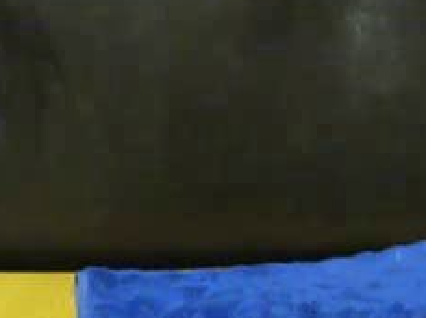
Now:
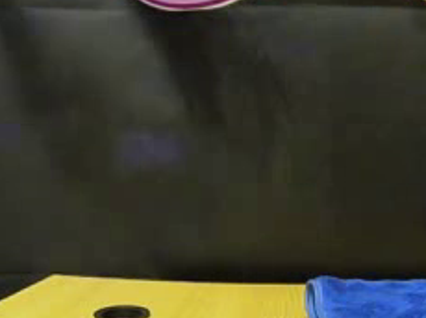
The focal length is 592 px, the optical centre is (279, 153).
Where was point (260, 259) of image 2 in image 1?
[45, 245]
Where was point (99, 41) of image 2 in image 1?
out of view
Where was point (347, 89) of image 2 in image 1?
[122, 58]
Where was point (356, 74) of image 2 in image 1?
[132, 42]
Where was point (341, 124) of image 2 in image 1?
[115, 97]
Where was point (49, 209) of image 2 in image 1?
out of view
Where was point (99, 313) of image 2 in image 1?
out of view
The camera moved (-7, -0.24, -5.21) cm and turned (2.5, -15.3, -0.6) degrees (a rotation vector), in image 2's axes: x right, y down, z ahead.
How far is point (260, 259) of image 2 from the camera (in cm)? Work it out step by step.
In image 1: (45, 245)
Lens distortion: too large to triangulate
Estimated depth ≈ 64.0 cm
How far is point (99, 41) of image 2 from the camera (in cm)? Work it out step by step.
In image 1: out of view, so can't triangulate
Estimated depth ≈ 63.3 cm
